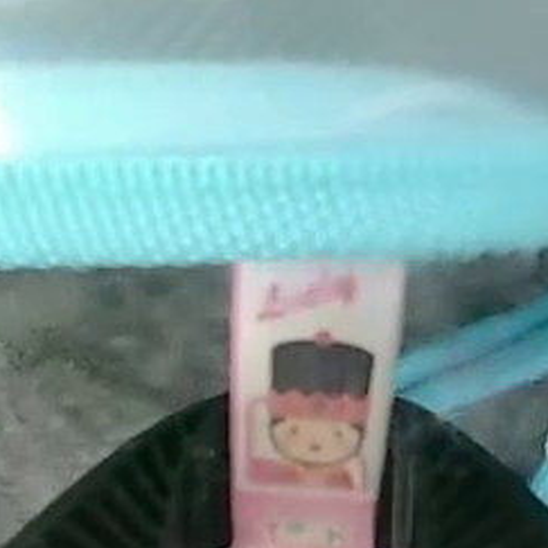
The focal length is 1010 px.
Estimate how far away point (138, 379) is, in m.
0.183
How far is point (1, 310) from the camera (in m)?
0.178
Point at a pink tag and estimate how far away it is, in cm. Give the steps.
Location: (301, 485)
Edges: (229, 429), (386, 438)
Size in pixels = √((386 - 229)² + (438 - 429)²) = 157 px
True size ≈ 1.8 cm
Distance from the camera = focal length · true size / size in pixels = 1010 · 1.8 / 157 = 11.6 cm
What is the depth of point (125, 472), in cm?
11.2
